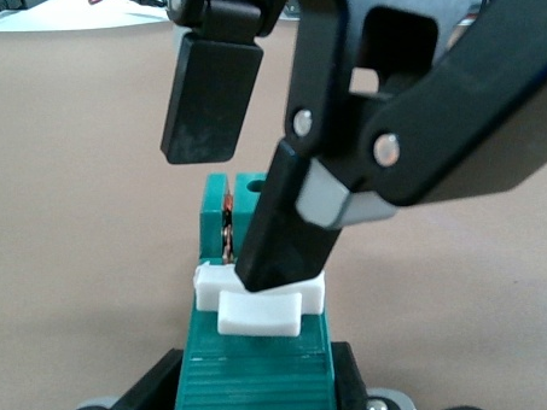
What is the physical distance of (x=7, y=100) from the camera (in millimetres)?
363

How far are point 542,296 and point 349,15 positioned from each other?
15.6cm

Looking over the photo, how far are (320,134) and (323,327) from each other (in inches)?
2.60

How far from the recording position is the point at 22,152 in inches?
11.58

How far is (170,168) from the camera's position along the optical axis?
0.276 metres

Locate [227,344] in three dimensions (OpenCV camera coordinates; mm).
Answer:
(-13, 39, 132)

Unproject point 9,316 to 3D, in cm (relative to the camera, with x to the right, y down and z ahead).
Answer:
(-10.2, 4.3, 18.4)

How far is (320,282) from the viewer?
5.33 inches

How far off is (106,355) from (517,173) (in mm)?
146

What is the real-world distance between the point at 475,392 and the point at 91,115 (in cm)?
30.0

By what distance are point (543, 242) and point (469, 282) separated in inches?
1.99

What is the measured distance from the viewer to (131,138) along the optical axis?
1.009ft

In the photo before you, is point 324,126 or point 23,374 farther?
point 23,374

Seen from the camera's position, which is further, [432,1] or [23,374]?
[23,374]

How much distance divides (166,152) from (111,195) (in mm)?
100

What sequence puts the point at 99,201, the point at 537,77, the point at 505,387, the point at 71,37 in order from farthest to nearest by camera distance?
the point at 71,37, the point at 99,201, the point at 505,387, the point at 537,77

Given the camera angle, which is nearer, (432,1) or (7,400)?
(432,1)

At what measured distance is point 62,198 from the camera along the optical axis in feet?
0.824

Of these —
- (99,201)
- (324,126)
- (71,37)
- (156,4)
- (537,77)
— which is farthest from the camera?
(156,4)

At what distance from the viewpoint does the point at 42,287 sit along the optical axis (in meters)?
0.197

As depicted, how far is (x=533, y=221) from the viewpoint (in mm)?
228

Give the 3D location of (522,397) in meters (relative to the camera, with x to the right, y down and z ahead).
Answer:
(0.081, 0.063, 0.151)

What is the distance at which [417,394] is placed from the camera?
15.3 cm
